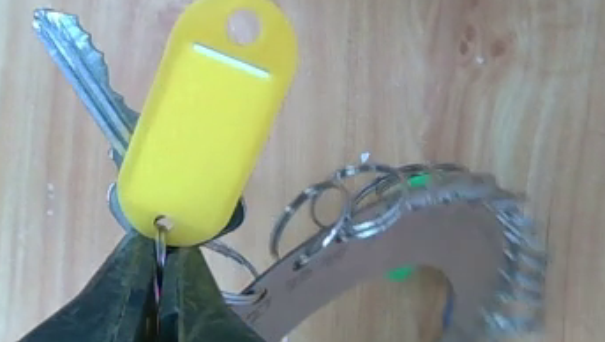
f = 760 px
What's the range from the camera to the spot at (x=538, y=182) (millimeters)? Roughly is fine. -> 272 millimetres
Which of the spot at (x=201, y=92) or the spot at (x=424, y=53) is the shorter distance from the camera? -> the spot at (x=201, y=92)
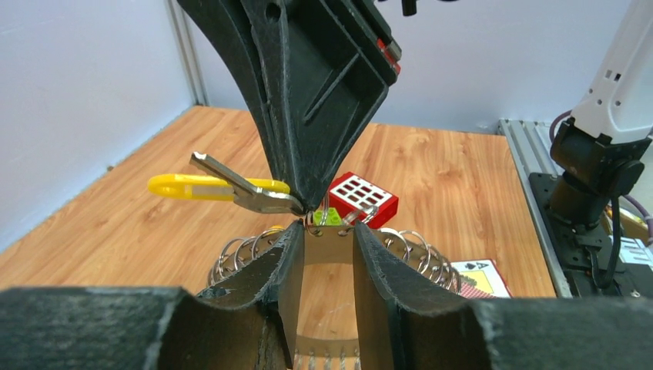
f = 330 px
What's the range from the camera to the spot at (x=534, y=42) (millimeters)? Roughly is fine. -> 627 millimetres
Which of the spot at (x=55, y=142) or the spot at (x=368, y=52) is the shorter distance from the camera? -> the spot at (x=368, y=52)
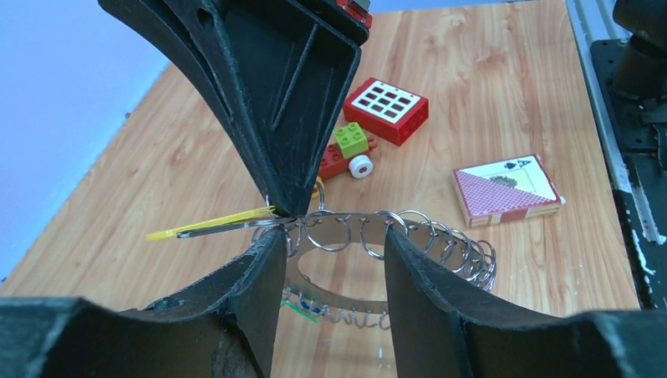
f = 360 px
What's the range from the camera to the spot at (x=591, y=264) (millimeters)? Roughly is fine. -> 326 millimetres
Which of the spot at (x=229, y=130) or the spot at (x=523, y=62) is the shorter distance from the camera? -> the spot at (x=229, y=130)
